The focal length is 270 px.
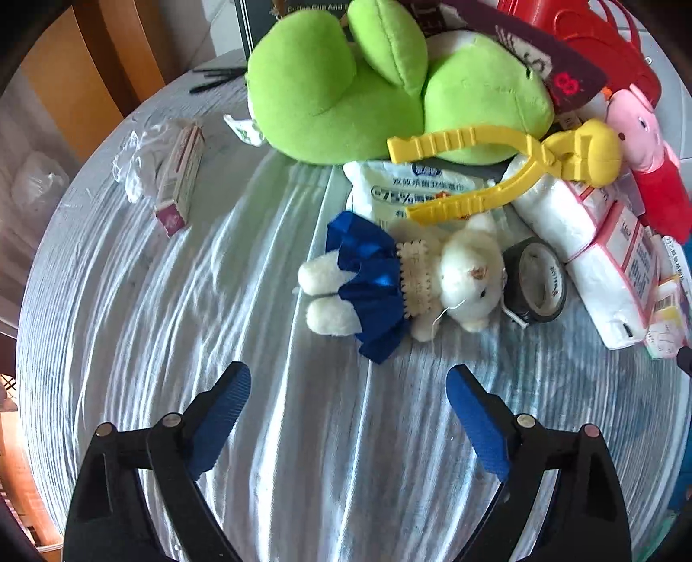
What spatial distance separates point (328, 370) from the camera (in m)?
0.138

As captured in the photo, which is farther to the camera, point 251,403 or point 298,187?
point 298,187

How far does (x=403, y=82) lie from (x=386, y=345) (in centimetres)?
14.4

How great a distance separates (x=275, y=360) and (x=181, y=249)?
0.107 meters

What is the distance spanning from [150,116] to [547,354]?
53.2cm

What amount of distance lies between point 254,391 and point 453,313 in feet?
0.376

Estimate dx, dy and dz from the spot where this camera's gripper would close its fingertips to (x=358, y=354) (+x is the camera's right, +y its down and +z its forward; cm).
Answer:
(0.7, -0.1, 1.0)

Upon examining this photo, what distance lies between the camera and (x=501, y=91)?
0.095 meters

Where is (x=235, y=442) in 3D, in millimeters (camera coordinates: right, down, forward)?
(-61, 83, 122)

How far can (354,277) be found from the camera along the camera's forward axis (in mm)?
124

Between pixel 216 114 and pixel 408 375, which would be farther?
pixel 216 114

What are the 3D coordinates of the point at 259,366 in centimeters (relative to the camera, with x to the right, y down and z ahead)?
(-4.8, 4.1, 13.7)

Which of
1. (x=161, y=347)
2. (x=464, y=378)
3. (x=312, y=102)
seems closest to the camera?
(x=464, y=378)

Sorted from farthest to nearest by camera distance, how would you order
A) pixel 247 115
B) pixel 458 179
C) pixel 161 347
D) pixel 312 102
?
pixel 247 115, pixel 458 179, pixel 161 347, pixel 312 102

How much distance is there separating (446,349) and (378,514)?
0.343 feet

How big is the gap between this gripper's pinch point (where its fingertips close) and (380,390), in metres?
0.026

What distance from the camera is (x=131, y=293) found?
0.151m

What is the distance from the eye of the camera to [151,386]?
0.130m

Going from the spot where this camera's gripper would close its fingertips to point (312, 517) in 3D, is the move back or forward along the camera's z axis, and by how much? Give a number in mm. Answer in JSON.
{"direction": "back", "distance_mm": 23}

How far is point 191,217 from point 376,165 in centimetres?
14.1

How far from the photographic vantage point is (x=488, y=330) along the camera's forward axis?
0.478 feet

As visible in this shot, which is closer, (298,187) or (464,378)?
(464,378)

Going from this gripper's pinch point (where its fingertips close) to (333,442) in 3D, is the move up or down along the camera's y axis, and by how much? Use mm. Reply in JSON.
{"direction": "down", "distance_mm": 44}

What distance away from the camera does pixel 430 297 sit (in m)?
0.127

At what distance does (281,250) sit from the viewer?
16.1 centimetres

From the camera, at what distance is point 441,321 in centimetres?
14.8

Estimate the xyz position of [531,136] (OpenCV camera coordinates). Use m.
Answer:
(0.110, -0.092, 0.107)
